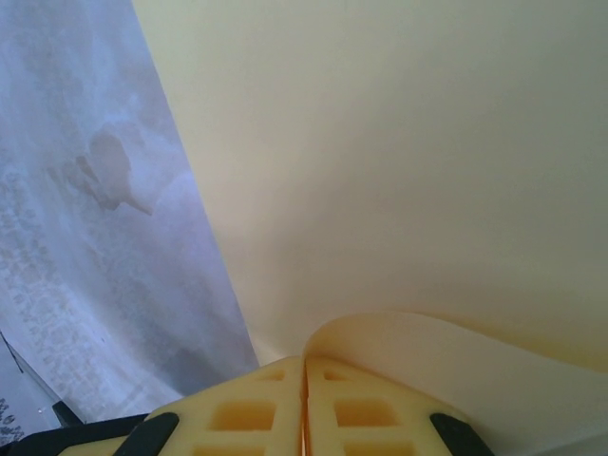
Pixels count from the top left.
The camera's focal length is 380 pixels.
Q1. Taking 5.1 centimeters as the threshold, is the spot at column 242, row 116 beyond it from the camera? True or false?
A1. true

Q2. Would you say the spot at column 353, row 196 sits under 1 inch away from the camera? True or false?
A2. false

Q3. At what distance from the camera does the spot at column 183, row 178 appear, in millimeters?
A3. about 98 millimeters

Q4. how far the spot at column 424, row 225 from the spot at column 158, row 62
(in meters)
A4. about 0.071 meters

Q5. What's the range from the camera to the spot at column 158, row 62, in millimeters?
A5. about 87 millimeters

